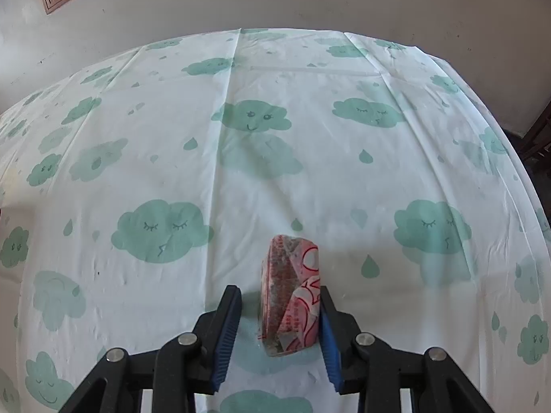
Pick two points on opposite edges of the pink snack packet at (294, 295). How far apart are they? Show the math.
Real size: about 2.4 cm
Endpoints: (261, 295), (319, 295)
Apparent size = 319 - 261 = 58 px
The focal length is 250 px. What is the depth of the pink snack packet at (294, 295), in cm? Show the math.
Depth = focal length * real size / apparent size = 250 * 2.4 / 58 = 10.3 cm
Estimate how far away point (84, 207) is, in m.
0.153
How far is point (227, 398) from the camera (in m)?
0.104
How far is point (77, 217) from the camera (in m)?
0.149
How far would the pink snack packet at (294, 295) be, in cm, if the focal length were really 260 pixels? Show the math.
Depth = focal length * real size / apparent size = 260 * 2.4 / 58 = 10.8 cm
